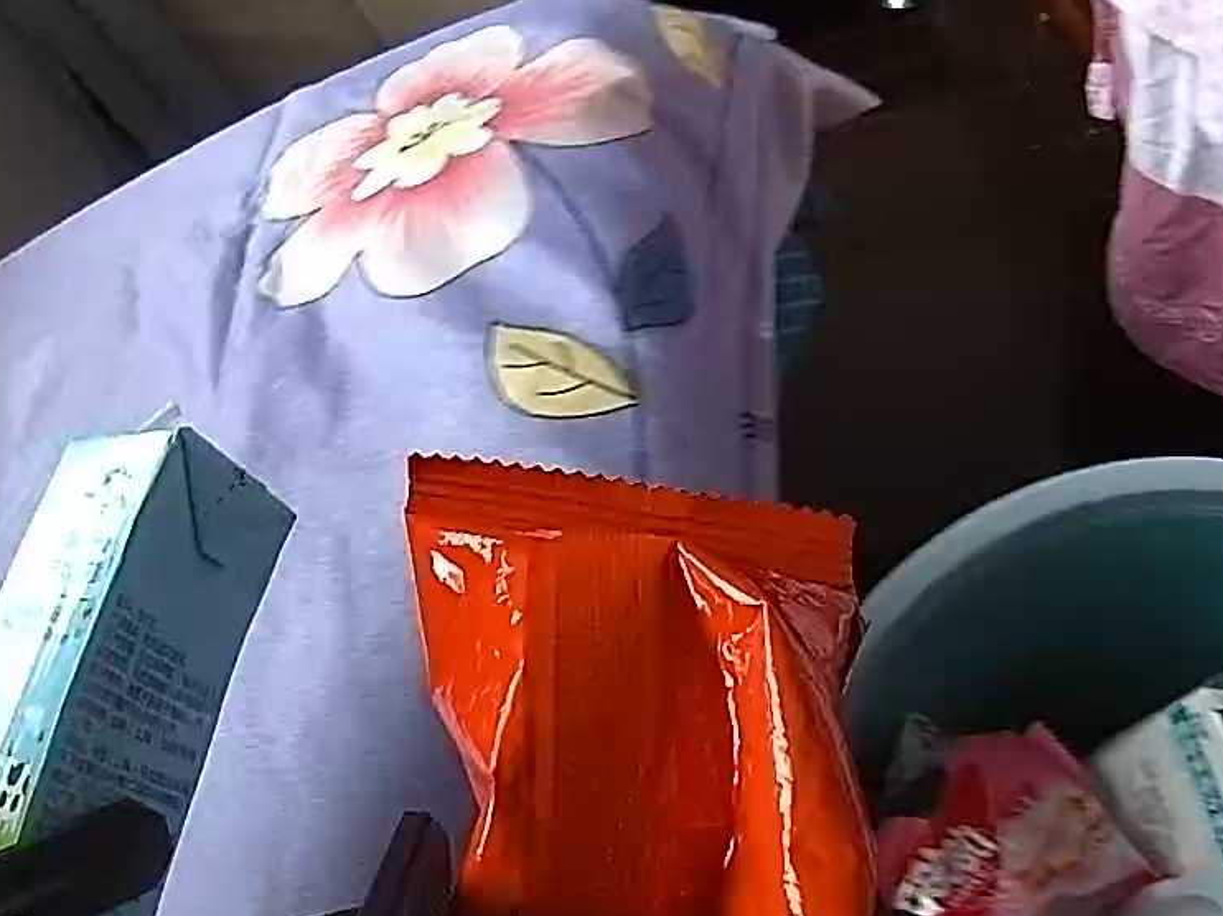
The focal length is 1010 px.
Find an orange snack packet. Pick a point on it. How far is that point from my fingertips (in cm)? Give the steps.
Where the fingertips would meet: at (632, 867), depth ≈ 12.9 cm
Orange snack packet: at (637, 651), depth ≈ 11.7 cm
Forward = object depth - fingertip depth = 11.7 - 12.9 = -1.2 cm
Right of the fingertips ≈ 0.0 cm
Down from the fingertips ≈ -2.9 cm
Total distance = √(forward² + right² + down²) = √((-1.2)² + 0.0² + (-2.9)²) = 3.1 cm
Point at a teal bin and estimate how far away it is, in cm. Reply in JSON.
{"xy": [1085, 600], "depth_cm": 28.9}
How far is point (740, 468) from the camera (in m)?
0.308
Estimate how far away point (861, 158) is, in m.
1.013
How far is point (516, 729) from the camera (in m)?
0.112
